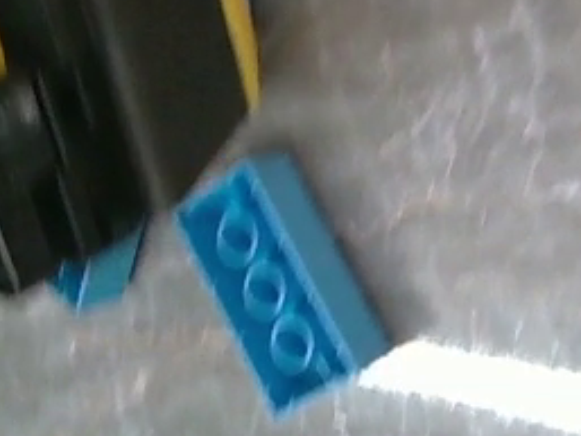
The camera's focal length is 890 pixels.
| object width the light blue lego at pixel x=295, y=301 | 3.7 cm |
